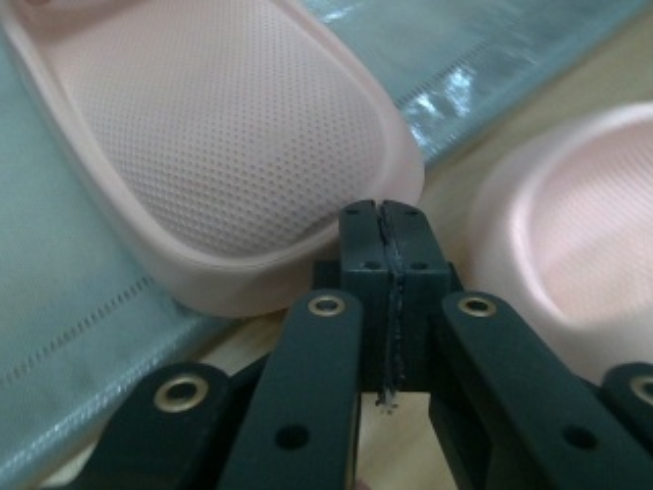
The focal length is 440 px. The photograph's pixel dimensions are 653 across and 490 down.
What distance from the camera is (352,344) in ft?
0.216

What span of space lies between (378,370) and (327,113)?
0.075 meters

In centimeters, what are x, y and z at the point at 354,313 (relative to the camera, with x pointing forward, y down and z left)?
(7.3, 1.1, -0.5)

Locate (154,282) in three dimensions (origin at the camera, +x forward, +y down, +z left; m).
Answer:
(0.141, 0.012, 0.054)

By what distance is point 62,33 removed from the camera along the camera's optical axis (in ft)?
0.483

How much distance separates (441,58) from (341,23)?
0.146 ft

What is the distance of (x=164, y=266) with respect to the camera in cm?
12.3

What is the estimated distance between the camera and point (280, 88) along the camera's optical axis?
13.0cm

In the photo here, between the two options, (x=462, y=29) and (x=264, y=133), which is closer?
(x=264, y=133)

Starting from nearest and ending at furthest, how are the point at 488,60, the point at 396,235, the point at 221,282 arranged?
the point at 396,235 → the point at 221,282 → the point at 488,60

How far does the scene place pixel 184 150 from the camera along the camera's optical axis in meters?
0.124

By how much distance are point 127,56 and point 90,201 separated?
5.0cm

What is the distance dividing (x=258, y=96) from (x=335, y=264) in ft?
0.202

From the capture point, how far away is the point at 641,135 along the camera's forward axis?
106 mm

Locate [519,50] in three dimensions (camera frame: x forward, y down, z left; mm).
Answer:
(168, -76, -75)

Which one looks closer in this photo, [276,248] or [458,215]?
[276,248]

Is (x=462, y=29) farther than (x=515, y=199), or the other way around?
(x=462, y=29)

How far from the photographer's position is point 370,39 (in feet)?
0.581

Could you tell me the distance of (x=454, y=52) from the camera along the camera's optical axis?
171mm

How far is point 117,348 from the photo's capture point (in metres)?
0.133

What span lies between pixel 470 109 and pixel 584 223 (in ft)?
0.217

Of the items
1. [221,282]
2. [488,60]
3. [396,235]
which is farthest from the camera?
[488,60]

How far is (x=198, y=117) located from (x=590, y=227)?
0.110m
